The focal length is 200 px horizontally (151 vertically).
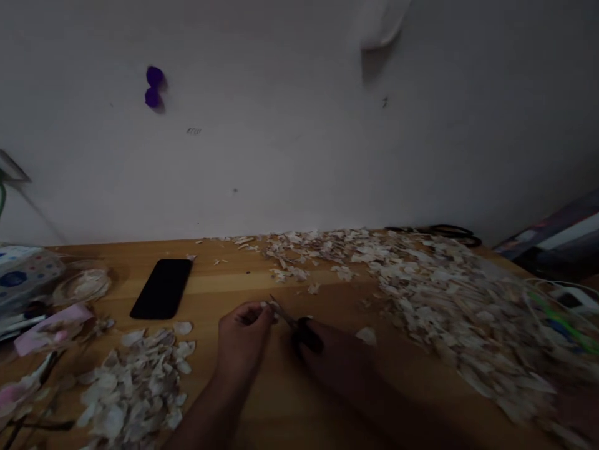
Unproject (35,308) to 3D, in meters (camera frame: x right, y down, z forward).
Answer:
(-0.469, 0.202, 0.239)

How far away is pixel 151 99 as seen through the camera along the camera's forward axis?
23.7 cm

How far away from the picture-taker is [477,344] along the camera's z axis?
0.413m

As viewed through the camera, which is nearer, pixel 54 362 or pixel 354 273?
pixel 54 362

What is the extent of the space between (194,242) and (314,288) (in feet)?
1.067

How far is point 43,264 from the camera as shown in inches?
10.16

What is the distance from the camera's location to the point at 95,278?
12.45 inches

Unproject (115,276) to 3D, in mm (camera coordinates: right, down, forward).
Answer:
(-401, 152, 343)

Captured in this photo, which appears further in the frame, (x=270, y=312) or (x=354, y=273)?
(x=354, y=273)

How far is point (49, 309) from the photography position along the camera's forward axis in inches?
10.46

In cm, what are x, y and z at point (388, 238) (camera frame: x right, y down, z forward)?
(22.5, 5.0, 63.1)

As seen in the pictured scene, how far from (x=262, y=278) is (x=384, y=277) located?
26.7 cm

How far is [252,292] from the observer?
39.8cm

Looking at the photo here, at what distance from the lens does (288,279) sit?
443mm

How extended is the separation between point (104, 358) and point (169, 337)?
0.324 ft

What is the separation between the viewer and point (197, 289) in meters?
0.375

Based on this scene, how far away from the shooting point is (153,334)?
281 millimetres

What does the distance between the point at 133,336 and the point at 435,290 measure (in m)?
0.588

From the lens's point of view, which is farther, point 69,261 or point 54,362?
point 69,261

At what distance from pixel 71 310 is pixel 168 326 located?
0.184 m

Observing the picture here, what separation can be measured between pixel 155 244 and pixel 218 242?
0.170 m
